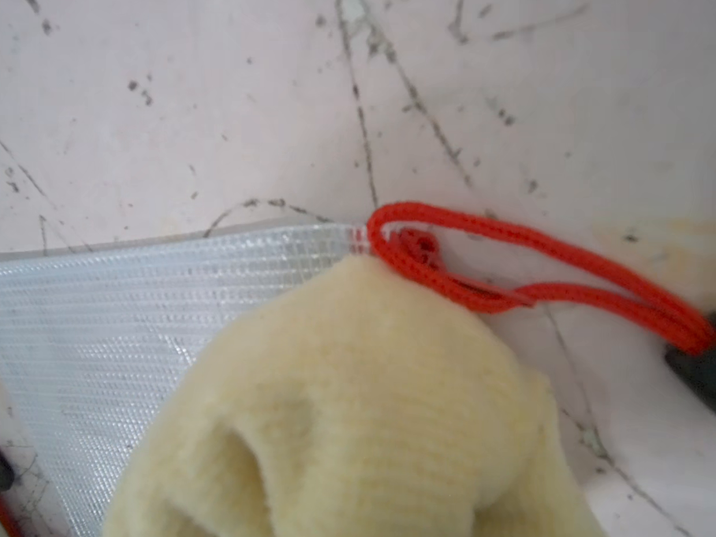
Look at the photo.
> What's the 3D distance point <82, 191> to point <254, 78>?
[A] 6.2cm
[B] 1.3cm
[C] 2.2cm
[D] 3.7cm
A
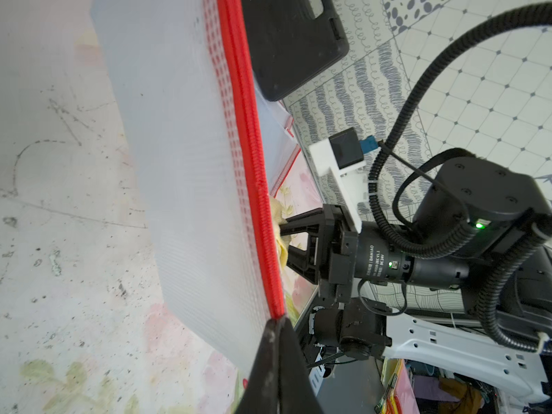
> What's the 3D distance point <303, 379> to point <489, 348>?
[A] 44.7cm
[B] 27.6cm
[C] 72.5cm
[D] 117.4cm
A
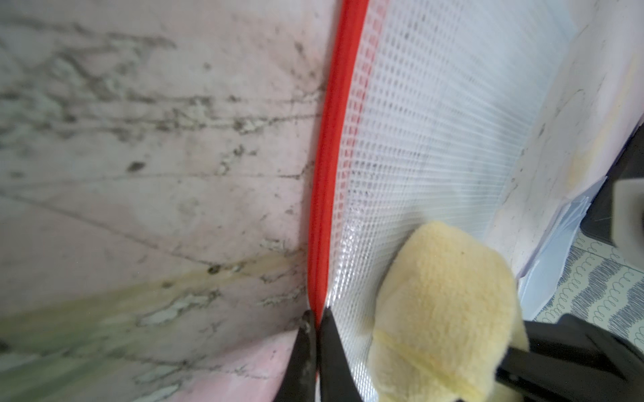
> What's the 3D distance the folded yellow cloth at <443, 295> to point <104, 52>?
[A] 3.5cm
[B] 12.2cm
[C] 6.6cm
B
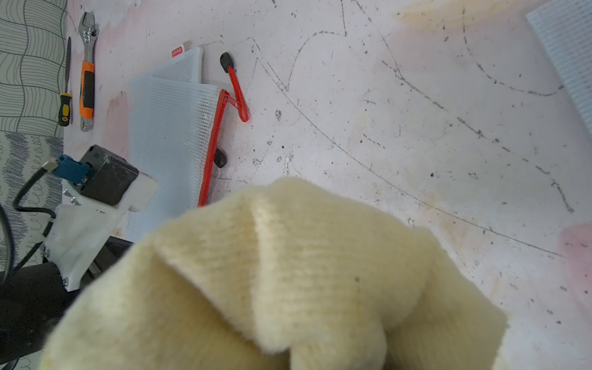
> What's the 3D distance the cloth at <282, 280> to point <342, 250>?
1.5cm
